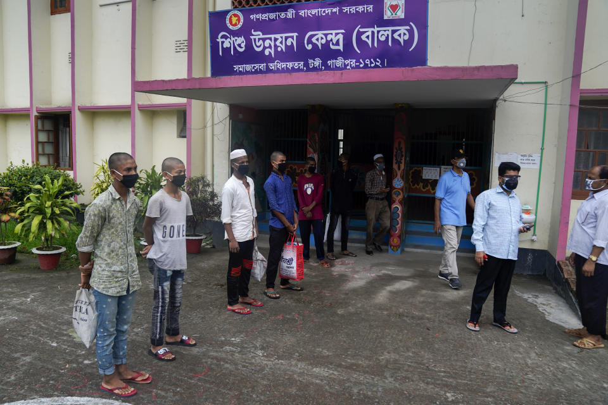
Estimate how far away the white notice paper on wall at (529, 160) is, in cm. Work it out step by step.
Endpoints: (518, 161), (540, 161)
Real size ≈ 34.1 cm
Apparent size = 540 − 518 = 22 px
Focal length ≈ 440 px
Depth = focal length × real size ÷ apparent size = 440 × 34.1 ÷ 22 = 682.0 cm
